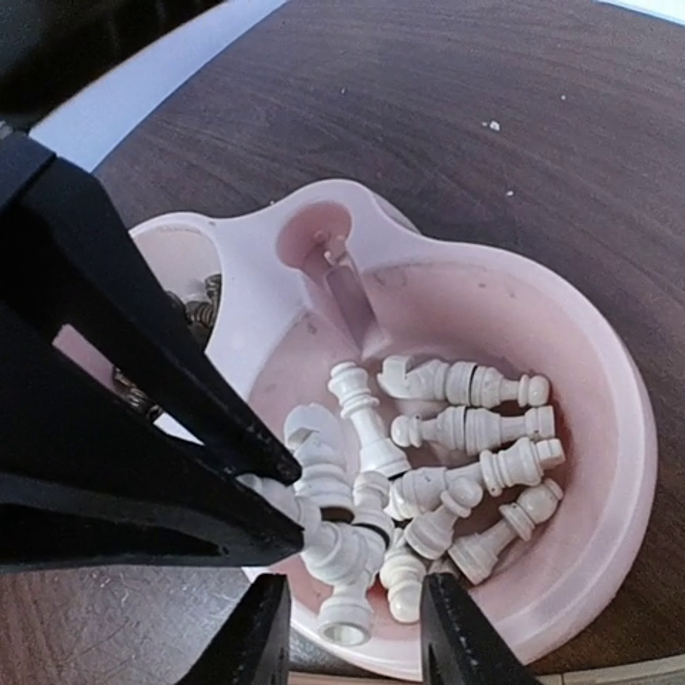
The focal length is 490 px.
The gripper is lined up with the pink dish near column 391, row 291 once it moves 1.4cm right and 3.2cm up.
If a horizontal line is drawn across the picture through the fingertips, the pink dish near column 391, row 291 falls above it.
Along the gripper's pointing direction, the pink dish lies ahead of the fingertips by 10.7cm.
